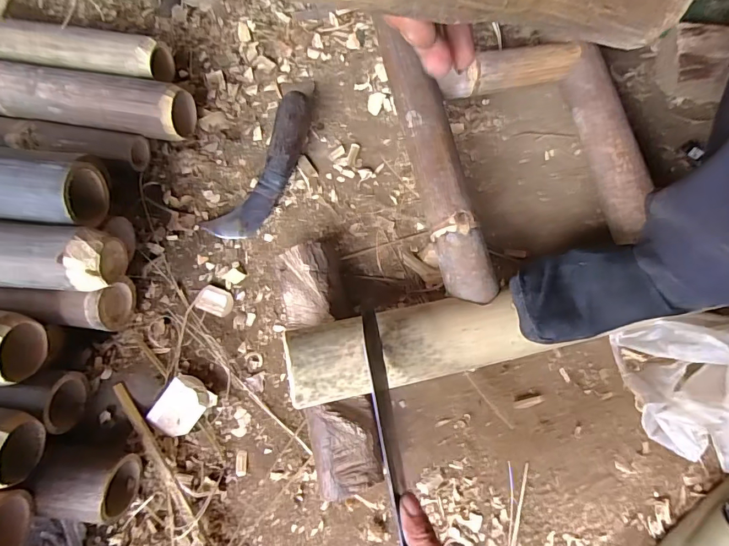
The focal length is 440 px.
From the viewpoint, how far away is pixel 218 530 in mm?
480

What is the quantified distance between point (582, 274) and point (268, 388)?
0.371 m

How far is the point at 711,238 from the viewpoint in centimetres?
30.8

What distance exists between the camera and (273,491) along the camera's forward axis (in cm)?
49.1

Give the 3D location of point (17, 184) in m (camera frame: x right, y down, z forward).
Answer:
(-0.354, -0.090, 0.445)

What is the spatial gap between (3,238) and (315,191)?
34.2 centimetres

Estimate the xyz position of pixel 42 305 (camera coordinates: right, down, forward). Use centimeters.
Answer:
(-36.0, 3.7, 48.7)

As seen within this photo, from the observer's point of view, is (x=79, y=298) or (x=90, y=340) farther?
(x=90, y=340)

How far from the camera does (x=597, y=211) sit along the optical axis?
1.856 feet

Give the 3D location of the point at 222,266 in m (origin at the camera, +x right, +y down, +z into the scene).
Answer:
(-0.184, -0.008, 0.563)

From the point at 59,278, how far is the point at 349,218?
1.077 ft

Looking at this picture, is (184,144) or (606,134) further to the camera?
(184,144)

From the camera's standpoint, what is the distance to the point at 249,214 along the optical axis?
0.571 m

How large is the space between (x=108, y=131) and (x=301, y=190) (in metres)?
0.262

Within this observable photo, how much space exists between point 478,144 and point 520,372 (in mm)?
308

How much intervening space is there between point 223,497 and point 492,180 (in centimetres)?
51.3

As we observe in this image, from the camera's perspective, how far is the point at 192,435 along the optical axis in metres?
0.511

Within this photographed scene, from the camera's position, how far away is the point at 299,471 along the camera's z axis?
49.5cm

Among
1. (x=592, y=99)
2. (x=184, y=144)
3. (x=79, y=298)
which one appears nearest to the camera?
(x=79, y=298)

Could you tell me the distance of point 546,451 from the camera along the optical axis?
0.501 meters

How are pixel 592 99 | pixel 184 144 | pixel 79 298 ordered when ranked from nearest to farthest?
pixel 79 298 < pixel 592 99 < pixel 184 144

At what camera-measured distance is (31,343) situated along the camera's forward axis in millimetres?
448

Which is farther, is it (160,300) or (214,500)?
(160,300)
